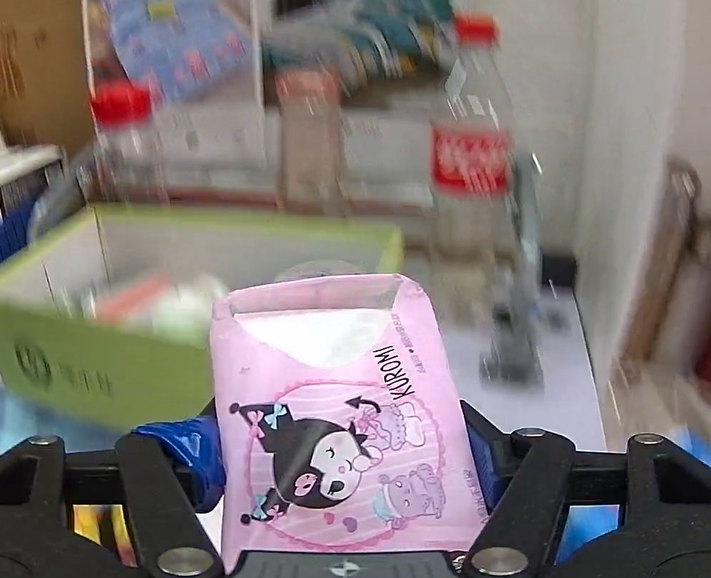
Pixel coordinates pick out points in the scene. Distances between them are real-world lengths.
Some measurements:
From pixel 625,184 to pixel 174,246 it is 360 millimetres.
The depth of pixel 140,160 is 451 millimetres.
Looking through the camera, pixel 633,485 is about 72 millimetres away.
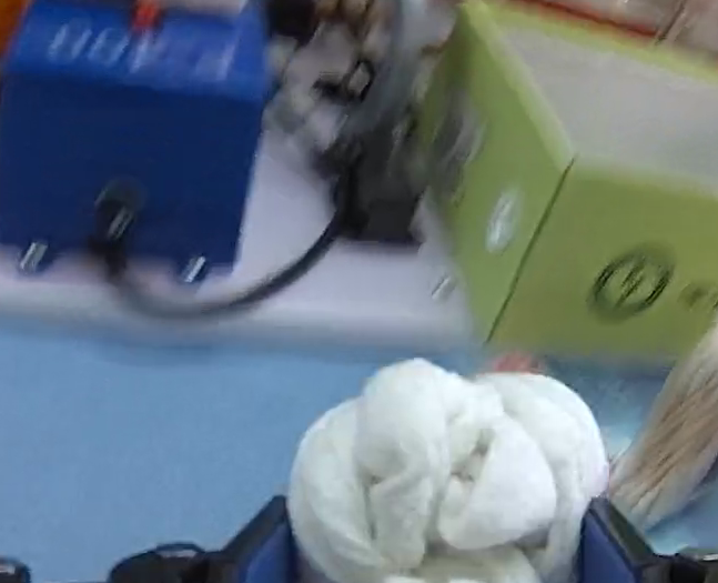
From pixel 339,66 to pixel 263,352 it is 235 millimetres.
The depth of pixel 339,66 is 490 millimetres.
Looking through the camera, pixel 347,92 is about 457 millimetres away.
